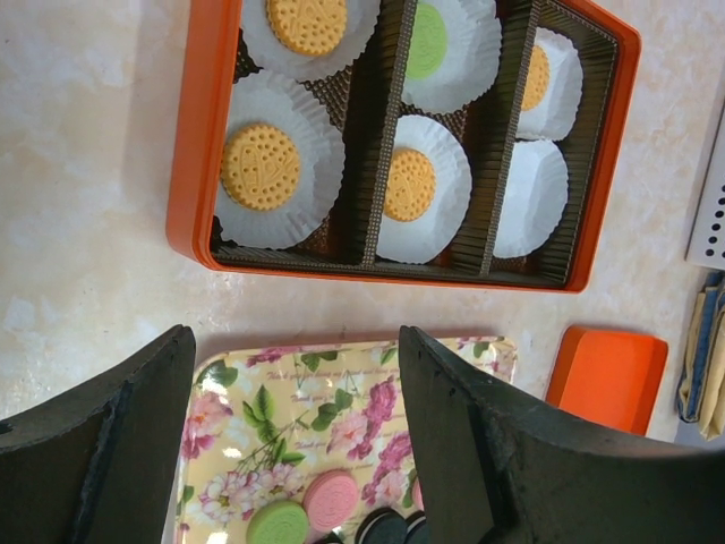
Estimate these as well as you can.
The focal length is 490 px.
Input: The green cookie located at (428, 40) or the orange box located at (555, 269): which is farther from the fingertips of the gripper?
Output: The orange box.
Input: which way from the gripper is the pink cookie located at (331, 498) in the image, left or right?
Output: Right.
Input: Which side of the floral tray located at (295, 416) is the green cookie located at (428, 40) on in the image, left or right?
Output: Right.
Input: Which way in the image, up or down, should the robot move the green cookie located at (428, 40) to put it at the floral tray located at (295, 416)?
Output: Down.
